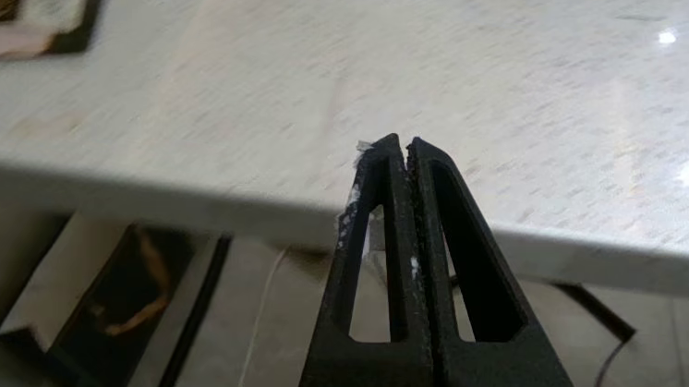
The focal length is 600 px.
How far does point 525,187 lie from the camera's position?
264 millimetres

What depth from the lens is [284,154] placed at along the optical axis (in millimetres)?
281

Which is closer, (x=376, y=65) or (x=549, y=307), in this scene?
(x=376, y=65)

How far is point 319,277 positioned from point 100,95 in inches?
37.56

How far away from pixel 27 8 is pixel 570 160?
312 millimetres

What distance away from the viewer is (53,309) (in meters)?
0.910

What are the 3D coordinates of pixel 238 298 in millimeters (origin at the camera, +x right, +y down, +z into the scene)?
(-212, 211, 1203)

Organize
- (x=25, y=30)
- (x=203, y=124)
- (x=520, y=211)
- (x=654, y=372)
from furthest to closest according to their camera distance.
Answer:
(x=654, y=372), (x=25, y=30), (x=203, y=124), (x=520, y=211)

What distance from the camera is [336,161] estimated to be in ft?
0.909

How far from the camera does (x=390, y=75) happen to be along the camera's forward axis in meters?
0.308

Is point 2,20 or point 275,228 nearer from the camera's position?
point 275,228

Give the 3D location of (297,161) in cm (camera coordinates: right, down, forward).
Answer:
(-2.2, -1.5, 27.8)

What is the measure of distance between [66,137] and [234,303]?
93.9 centimetres

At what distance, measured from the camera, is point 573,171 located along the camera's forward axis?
27.0 cm

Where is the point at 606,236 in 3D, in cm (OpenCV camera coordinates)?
(11.1, 1.8, 25.1)

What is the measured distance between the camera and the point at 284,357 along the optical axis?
1128 mm

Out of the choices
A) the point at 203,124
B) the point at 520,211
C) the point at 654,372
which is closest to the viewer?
the point at 520,211

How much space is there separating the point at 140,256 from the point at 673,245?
901 millimetres

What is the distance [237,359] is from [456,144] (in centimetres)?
94.4

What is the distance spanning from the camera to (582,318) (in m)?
1.157

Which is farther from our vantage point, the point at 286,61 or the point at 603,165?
the point at 286,61

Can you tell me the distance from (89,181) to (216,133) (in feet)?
0.213

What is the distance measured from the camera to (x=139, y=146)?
0.289m
